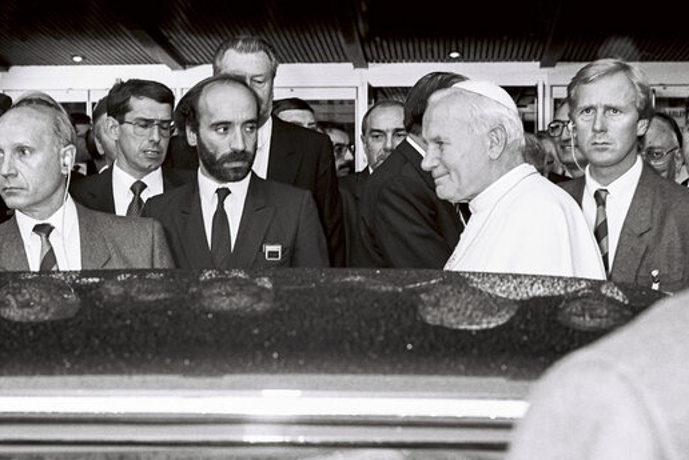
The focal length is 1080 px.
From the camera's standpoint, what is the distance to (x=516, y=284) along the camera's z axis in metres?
1.53

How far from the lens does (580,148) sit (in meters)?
3.60

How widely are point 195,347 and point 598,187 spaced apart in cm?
251

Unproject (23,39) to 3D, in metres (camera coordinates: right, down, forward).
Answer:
(-4.58, -2.72, 15.39)

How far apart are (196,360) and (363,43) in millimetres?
14575

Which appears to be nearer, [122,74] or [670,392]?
[670,392]

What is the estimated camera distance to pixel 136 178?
4375mm

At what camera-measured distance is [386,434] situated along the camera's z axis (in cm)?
111

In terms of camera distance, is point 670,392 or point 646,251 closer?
point 670,392

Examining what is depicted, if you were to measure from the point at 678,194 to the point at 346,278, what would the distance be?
196 cm

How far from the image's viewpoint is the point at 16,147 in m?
3.28

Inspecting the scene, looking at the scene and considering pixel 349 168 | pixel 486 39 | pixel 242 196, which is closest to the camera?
pixel 242 196

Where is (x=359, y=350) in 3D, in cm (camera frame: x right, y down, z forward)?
(2, 13, 119)

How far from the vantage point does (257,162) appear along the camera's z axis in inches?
175

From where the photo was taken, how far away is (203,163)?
12.2 feet

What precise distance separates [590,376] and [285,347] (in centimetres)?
56

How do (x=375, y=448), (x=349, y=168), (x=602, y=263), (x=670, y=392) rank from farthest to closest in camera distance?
(x=349, y=168)
(x=602, y=263)
(x=375, y=448)
(x=670, y=392)

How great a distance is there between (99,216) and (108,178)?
116 centimetres

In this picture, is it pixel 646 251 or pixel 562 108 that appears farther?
pixel 562 108

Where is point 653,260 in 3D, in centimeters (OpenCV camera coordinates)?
(90, 9, 317)

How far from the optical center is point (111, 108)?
14.8ft

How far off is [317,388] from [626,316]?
1.45 ft

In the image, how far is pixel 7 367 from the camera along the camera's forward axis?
1.17 meters
